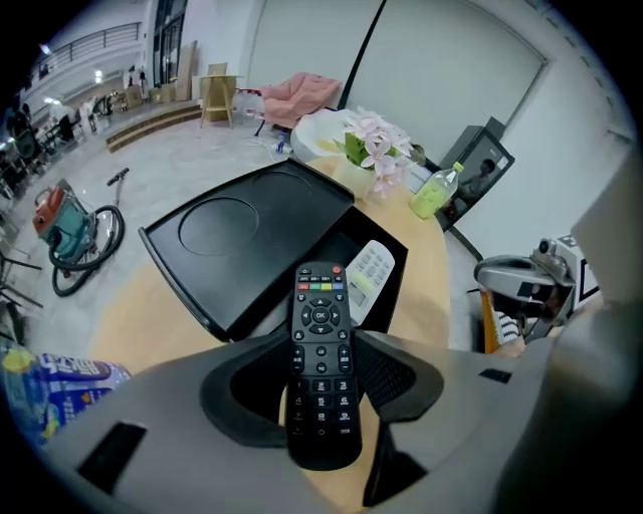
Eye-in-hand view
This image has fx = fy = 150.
Depth-wise, of the surface at column 190, row 282 and the white remote at column 369, row 271, the nearer is the surface at column 190, row 282.
Going straight from the white remote at column 369, row 271 to the surface at column 299, row 143 covers 147.4 centimeters.
When the surface at column 301, row 297 and the surface at column 193, row 228 are compared by distance to the camera, the closer is the surface at column 301, row 297.
For the surface at column 340, row 375 versus the surface at column 281, row 130, the deeper object is the surface at column 281, row 130.
The camera is separated from the surface at column 299, row 143 by 117.6 centimeters.
The surface at column 270, row 356 has a depth from the camera of 5.8 centimeters.
A straight line from the surface at column 270, row 356 to the surface at column 281, row 130 would be 250.2 centimeters long.
